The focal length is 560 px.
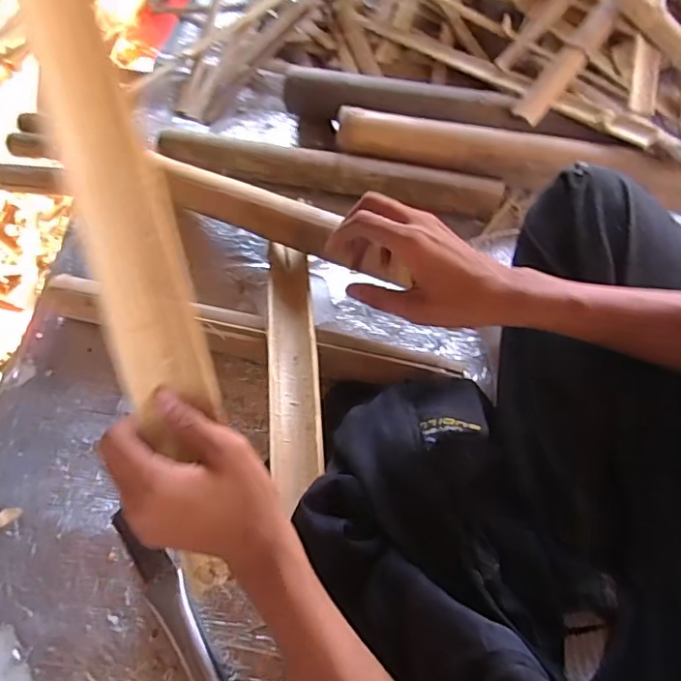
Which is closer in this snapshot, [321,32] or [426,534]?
[426,534]

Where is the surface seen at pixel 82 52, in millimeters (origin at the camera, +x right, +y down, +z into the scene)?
(-149, -166, 322)

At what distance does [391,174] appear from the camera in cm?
77.3

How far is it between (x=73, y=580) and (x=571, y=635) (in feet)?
1.536

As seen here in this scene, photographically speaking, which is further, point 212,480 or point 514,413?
point 514,413

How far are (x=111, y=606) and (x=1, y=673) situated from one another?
109 millimetres

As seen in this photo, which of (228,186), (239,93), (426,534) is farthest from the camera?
(239,93)

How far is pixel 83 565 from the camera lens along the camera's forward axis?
572 mm

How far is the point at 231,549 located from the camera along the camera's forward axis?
0.386 metres

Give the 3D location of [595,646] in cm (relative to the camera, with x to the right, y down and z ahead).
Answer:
(18.8, 22.6, 41.1)

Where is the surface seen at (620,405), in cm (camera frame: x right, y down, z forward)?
(23.4, 5.4, 46.4)

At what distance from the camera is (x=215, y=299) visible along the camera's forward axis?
0.747m

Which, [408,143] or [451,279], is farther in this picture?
[408,143]

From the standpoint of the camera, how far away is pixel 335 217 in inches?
26.06

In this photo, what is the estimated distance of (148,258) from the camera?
1.237ft

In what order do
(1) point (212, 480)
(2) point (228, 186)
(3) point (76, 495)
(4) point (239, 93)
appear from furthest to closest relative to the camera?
(4) point (239, 93), (2) point (228, 186), (3) point (76, 495), (1) point (212, 480)

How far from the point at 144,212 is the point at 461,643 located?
349mm

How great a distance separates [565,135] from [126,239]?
0.615 meters

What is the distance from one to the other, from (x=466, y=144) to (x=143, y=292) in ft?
1.790

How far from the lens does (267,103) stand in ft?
3.137

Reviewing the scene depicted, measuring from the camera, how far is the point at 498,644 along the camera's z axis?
0.346 metres

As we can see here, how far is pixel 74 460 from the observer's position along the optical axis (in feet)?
2.080

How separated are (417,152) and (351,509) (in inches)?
20.57
